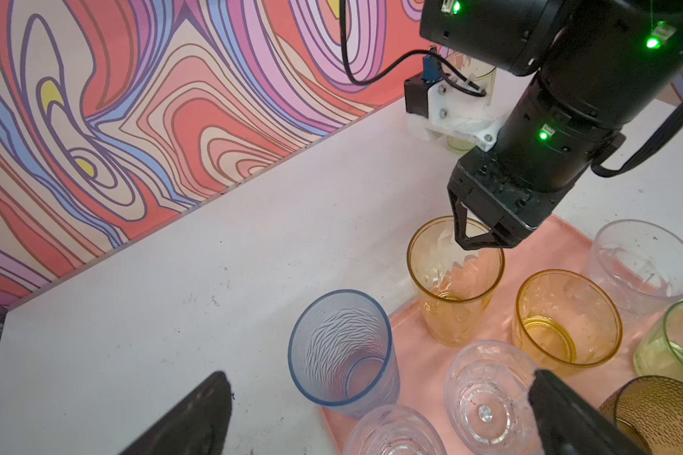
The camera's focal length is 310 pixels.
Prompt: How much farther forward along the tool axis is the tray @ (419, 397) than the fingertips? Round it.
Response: ~15 centimetres.

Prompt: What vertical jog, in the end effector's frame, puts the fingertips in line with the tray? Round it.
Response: Down 23 centimetres.

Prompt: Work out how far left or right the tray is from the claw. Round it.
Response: Right 4 centimetres.

